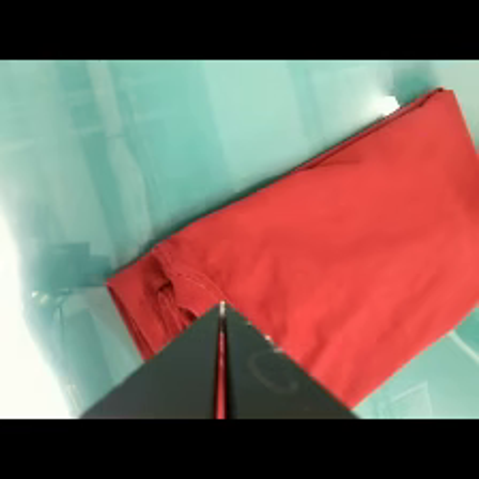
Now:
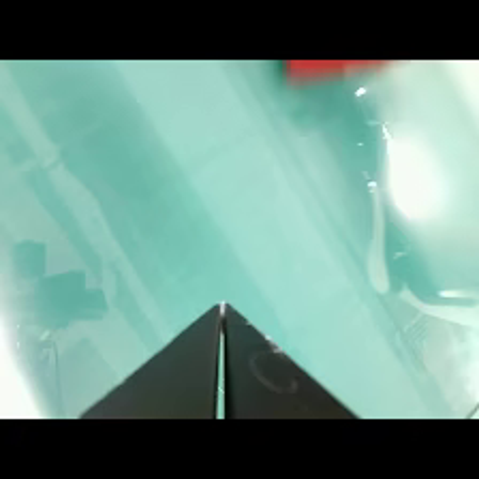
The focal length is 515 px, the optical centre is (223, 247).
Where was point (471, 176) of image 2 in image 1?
out of view
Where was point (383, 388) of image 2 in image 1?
out of view
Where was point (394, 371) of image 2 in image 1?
out of view
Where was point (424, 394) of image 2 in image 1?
out of view
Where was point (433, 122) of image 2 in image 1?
out of view
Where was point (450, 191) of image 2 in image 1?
out of view
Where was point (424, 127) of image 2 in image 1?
out of view
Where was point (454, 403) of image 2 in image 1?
out of view
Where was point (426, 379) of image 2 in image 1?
out of view
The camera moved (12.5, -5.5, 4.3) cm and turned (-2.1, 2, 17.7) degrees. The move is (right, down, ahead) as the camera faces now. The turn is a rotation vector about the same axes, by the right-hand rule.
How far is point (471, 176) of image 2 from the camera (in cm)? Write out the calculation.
Match in image 1: out of view, so can't triangulate
Estimated depth ≈ 56.0 cm
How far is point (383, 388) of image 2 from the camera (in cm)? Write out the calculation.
Match in image 1: out of view, so can't triangulate
Estimated depth ≈ 49.7 cm
